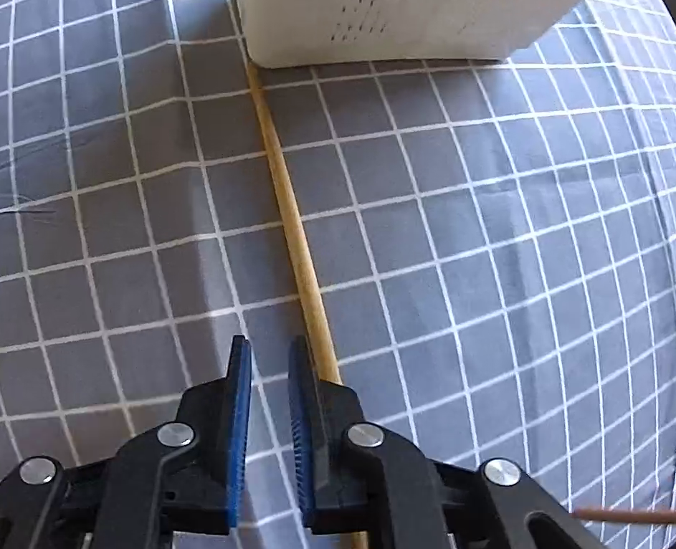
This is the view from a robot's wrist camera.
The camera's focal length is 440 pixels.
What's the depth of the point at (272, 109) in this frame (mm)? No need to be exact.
163 mm
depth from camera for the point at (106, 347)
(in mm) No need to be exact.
142 mm
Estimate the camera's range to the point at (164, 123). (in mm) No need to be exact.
153 mm
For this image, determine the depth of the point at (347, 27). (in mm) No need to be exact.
139 mm
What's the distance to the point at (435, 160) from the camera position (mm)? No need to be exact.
177 mm
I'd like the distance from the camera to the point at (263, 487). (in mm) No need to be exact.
151 mm
